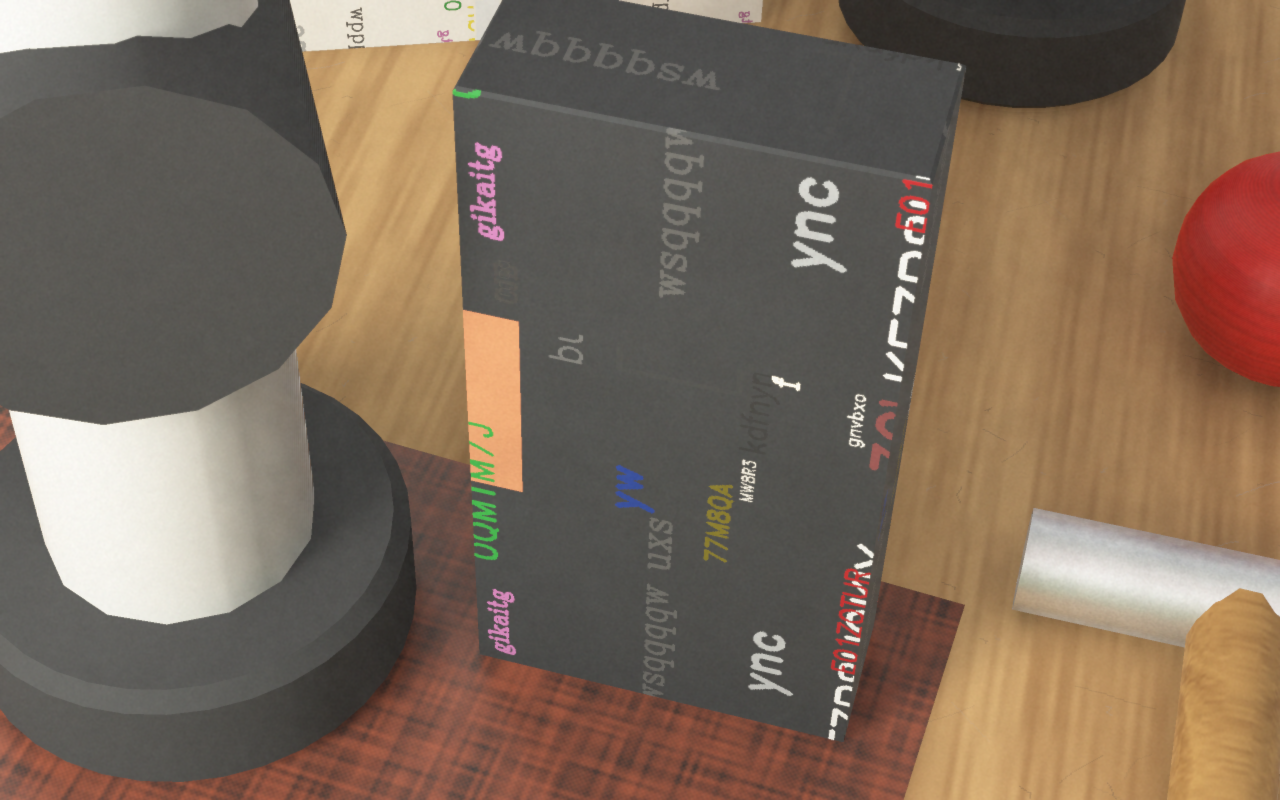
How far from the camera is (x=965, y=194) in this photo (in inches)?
26.42

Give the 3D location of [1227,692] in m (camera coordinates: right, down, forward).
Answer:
(0.138, 0.069, 0.511)

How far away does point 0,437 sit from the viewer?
1.939 ft

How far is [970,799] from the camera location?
519 mm

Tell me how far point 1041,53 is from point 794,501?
0.264m

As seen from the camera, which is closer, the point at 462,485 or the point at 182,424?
the point at 182,424

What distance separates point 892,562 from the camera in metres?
0.569

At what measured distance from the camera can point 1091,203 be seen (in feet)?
2.197

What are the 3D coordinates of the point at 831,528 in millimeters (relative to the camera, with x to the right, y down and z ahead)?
(42, 28, 474)

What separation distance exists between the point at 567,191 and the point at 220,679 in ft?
0.490

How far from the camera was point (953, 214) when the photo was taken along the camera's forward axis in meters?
0.665

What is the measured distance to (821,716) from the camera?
523 millimetres

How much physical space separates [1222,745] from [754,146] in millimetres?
195

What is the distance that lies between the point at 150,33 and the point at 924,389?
0.937 ft

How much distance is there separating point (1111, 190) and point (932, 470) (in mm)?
135

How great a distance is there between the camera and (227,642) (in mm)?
502

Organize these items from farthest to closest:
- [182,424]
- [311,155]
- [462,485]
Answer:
[462,485] > [182,424] > [311,155]

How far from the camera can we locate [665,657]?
52.3cm

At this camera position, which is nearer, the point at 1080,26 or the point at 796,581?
the point at 796,581

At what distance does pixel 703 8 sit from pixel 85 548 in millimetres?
318

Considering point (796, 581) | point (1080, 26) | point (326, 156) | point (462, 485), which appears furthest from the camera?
point (1080, 26)

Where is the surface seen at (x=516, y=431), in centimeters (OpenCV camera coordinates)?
(-2.7, 0.7, 48.0)

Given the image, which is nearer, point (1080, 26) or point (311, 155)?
point (311, 155)
